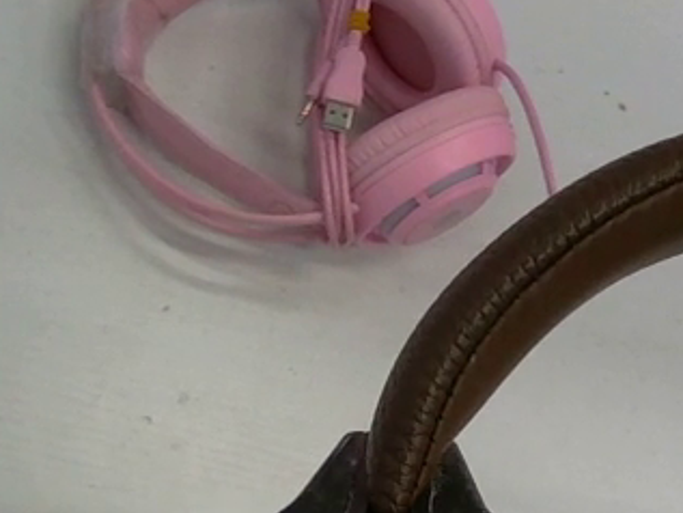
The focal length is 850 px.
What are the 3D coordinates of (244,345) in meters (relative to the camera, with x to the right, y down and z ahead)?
(-0.049, 0.046, 0.438)

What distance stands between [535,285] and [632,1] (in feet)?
1.96

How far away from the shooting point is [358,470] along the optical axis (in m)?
0.12

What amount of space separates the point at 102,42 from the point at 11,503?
21.2 cm

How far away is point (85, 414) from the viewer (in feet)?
1.30

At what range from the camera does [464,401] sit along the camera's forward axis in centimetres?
11.1

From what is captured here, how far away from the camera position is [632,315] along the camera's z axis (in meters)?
0.55

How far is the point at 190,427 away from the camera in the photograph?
41.4 centimetres

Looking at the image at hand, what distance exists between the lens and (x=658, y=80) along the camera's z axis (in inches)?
24.63

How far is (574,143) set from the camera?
57.2cm

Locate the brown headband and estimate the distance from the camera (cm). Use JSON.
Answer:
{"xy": [666, 199], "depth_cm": 11.0}

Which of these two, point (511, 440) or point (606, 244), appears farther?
point (511, 440)

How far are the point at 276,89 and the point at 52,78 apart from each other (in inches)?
4.57

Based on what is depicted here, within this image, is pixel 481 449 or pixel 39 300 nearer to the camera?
pixel 39 300

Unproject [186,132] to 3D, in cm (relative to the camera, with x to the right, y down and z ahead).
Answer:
(-7.0, -5.6, 40.9)

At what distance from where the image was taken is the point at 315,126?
0.41m
